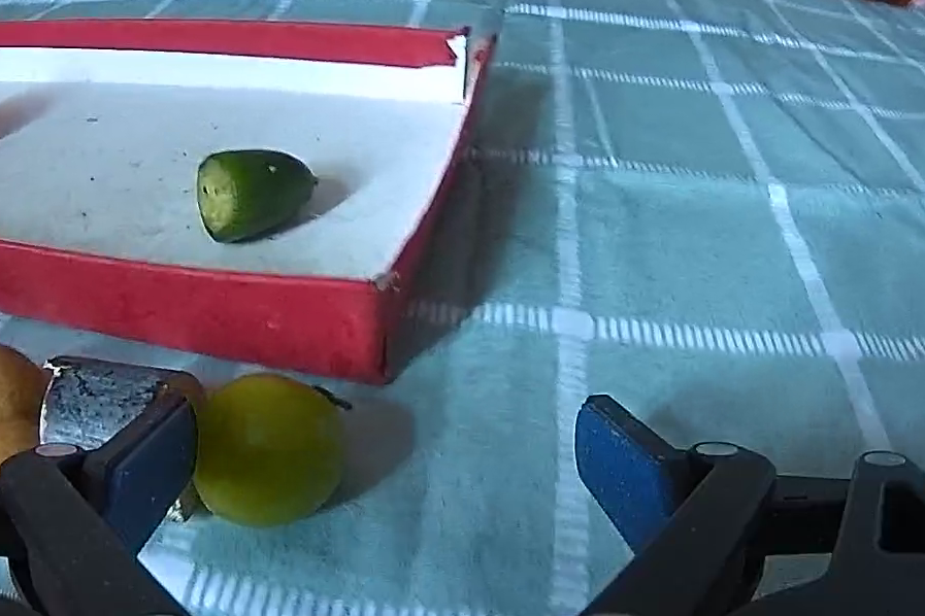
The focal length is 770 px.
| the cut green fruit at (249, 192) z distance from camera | 25.0 centimeters |
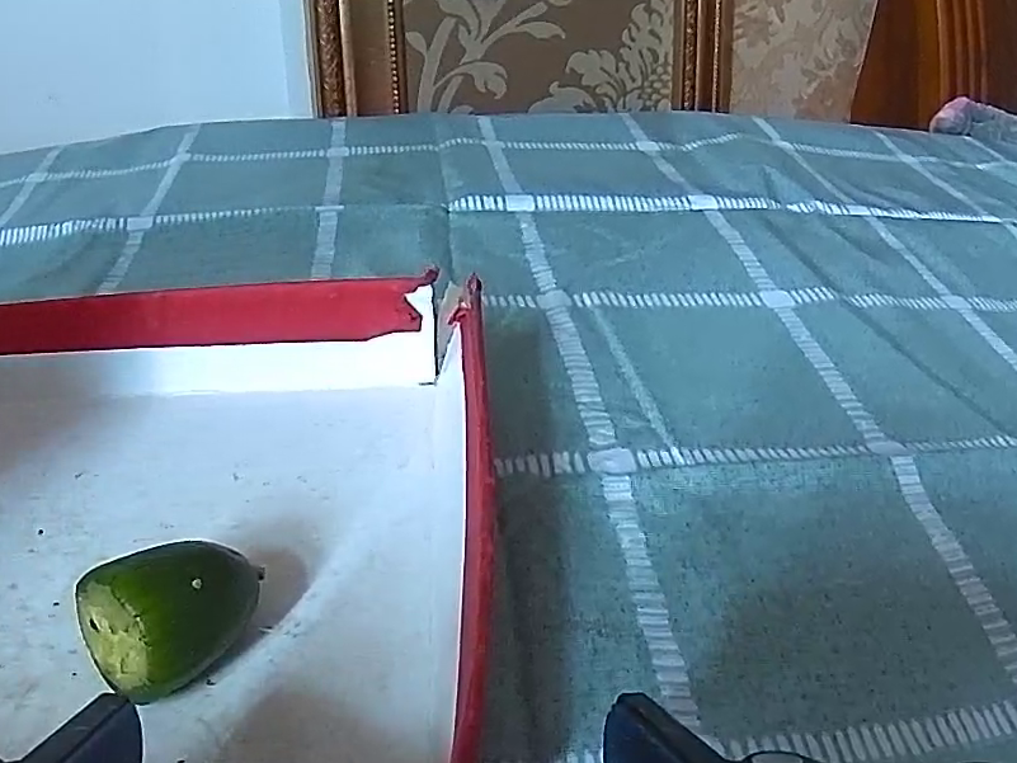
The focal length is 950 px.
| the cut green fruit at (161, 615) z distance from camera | 18.8 centimeters |
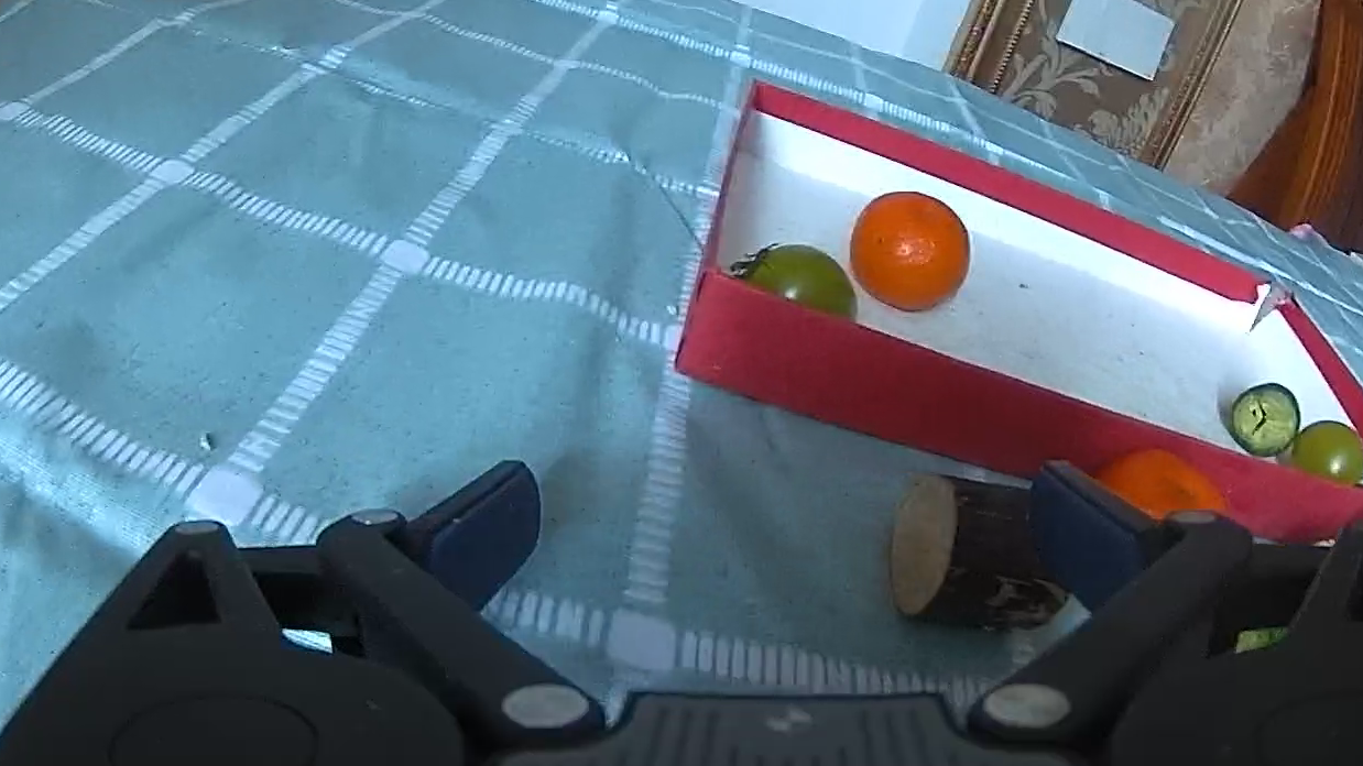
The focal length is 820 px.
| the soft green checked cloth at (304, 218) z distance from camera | 21.8 centimeters |
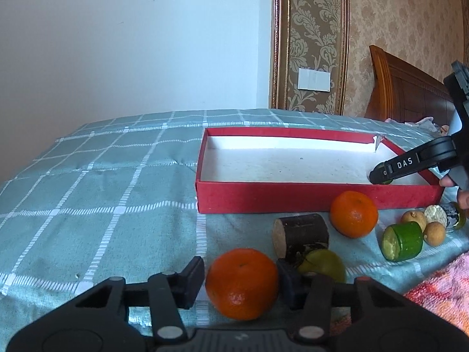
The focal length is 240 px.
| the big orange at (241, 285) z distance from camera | 11.9 centimeters |
